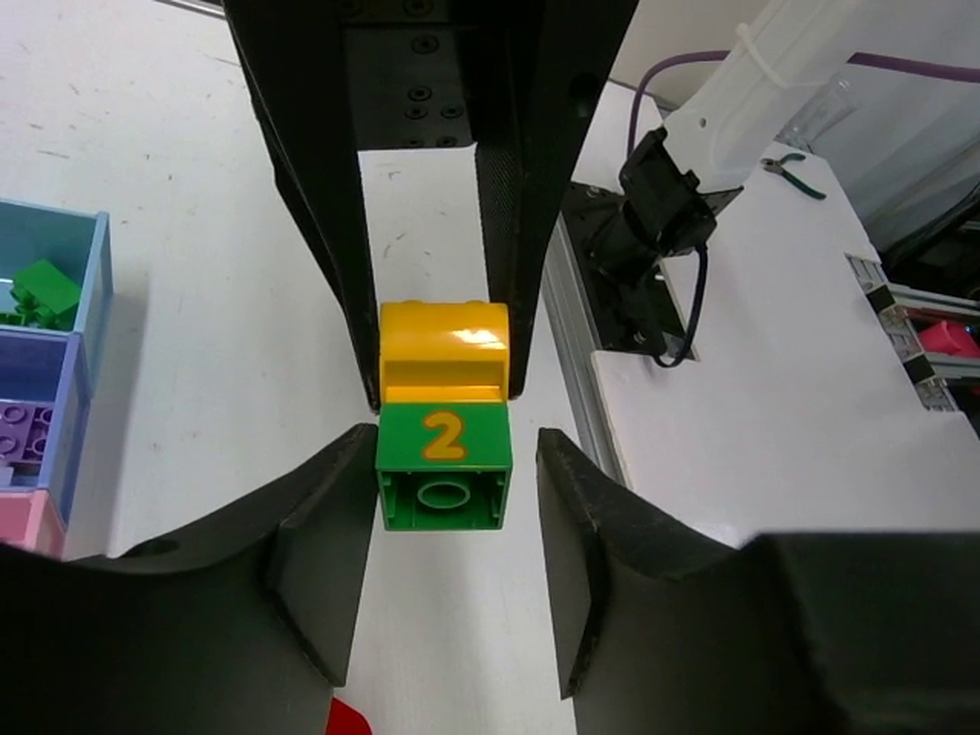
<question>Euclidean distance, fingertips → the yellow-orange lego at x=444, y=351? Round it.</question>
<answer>Around 0.02 m to the yellow-orange lego at x=444, y=351.</answer>
